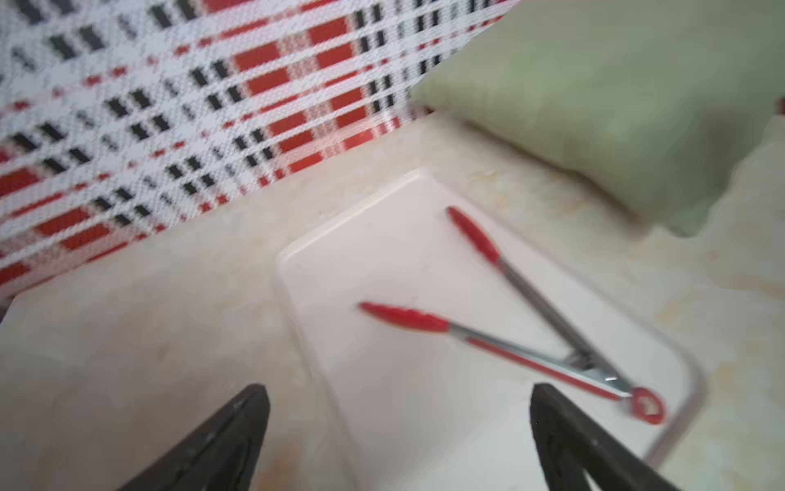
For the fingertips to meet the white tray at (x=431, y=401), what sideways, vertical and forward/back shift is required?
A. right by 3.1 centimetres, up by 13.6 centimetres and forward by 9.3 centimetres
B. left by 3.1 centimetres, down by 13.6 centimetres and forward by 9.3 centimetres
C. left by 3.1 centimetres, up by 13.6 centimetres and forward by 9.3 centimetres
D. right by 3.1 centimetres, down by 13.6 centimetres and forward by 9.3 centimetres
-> D
